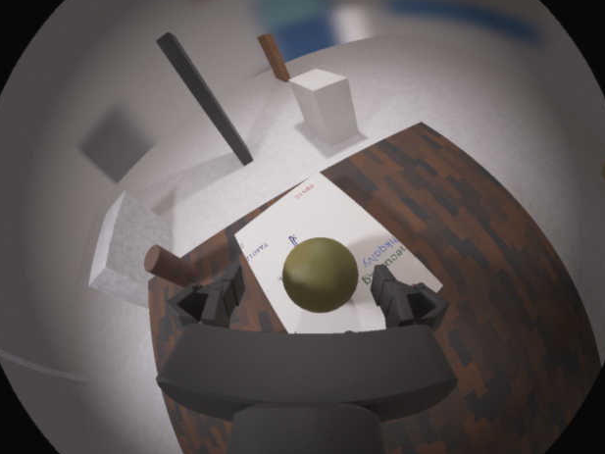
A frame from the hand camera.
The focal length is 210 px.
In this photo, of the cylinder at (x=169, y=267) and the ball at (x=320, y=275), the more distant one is the cylinder.
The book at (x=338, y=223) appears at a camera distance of 0.20 m.
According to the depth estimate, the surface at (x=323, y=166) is 1.32 m from the camera.
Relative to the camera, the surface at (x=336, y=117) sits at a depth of 1.22 m.
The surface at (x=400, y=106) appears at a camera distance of 1.44 m.
